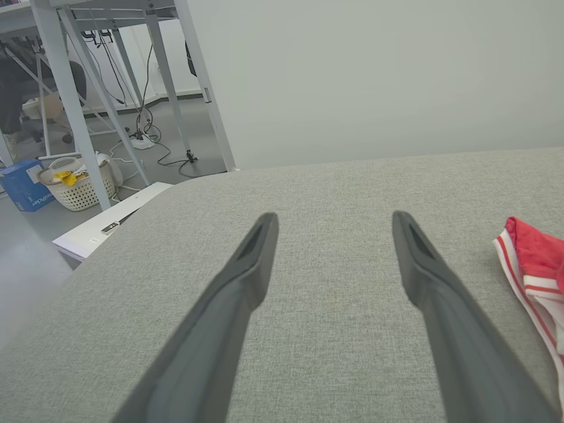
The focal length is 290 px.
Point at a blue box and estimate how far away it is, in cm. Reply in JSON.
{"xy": [30, 194], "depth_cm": 121.5}
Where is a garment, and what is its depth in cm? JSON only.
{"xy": [547, 265], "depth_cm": 20.5}
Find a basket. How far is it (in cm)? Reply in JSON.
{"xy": [74, 195], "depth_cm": 113.9}
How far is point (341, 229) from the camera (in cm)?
29.9
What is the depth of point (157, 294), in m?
0.259
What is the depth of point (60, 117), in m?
1.997
